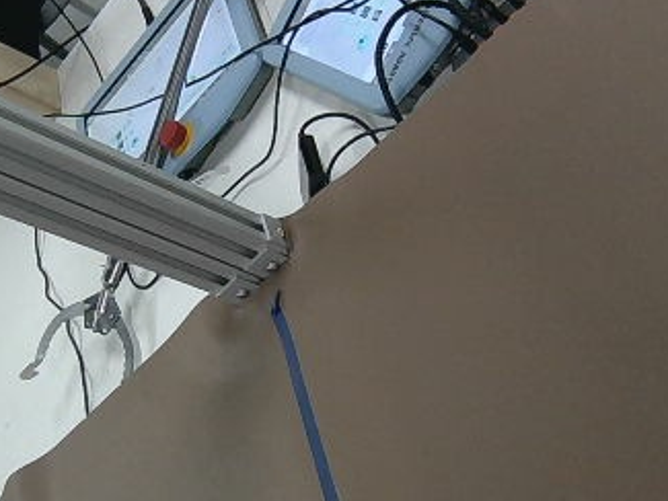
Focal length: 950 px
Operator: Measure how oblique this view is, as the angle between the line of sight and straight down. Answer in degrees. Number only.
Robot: 49
